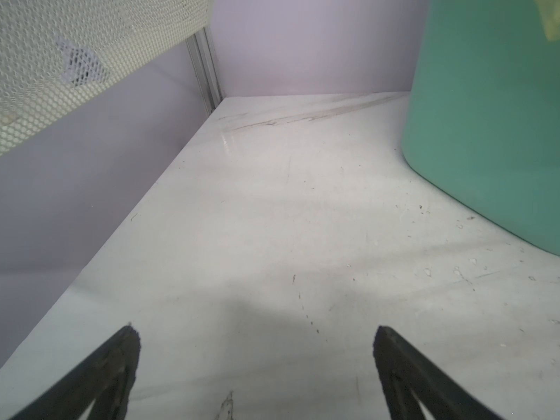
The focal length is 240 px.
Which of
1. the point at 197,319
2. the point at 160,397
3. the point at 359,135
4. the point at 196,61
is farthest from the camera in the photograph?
the point at 196,61

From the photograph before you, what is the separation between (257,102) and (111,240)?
31.0 centimetres

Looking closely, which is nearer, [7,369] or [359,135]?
[7,369]

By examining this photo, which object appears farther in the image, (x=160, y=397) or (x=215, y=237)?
(x=215, y=237)

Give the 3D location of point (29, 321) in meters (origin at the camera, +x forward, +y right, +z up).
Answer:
(0.203, -0.237, -0.099)

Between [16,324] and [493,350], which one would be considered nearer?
[493,350]

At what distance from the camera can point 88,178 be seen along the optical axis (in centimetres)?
24.2

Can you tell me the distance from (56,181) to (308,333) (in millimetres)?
271

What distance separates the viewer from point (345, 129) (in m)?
0.321

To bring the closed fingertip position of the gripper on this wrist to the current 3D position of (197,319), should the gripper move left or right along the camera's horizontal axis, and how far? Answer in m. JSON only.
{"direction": "left", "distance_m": 0.054}

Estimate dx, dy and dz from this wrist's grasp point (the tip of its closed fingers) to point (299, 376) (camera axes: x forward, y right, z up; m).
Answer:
(0.054, 0.021, -0.045)

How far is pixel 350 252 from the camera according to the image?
0.199 metres

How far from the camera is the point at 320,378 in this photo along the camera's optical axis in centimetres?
14.6

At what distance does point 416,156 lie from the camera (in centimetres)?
23.8

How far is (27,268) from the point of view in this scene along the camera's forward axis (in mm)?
206

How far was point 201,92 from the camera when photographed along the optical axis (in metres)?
0.430

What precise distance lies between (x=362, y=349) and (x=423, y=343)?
0.118ft

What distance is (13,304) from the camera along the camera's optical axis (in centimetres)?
19.5

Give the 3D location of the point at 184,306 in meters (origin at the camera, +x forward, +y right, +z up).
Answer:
(0.183, -0.077, -0.072)

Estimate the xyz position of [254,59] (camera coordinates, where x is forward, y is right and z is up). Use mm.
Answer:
(417, -48, 252)

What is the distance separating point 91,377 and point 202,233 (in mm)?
168

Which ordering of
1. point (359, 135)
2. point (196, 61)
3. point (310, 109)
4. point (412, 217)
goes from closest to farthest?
1. point (412, 217)
2. point (359, 135)
3. point (310, 109)
4. point (196, 61)

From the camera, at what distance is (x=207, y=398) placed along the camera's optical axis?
14.3 cm

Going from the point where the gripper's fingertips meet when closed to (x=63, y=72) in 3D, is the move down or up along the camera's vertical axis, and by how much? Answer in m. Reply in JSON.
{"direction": "up", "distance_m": 0.124}

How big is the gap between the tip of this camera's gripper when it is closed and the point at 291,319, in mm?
81

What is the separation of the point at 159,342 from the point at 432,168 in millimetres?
265

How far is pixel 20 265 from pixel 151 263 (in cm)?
12.5
